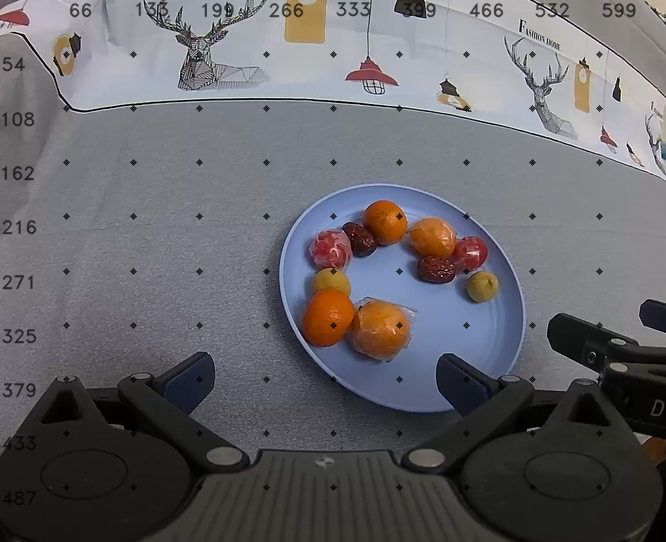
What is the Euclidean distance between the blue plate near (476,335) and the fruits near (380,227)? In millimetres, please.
120mm

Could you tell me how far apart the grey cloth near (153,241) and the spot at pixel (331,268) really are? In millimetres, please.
153mm

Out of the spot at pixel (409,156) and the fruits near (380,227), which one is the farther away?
the spot at pixel (409,156)

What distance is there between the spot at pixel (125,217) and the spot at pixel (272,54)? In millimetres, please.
331mm

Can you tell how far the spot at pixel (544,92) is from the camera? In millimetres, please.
543mm

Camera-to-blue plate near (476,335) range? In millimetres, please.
264mm

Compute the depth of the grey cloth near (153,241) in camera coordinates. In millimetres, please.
263mm

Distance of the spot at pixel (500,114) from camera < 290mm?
no

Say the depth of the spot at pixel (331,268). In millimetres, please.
261mm

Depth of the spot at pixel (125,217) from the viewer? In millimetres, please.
270mm

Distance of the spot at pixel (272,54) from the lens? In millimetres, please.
431mm

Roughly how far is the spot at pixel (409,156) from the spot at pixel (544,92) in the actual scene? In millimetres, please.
448mm

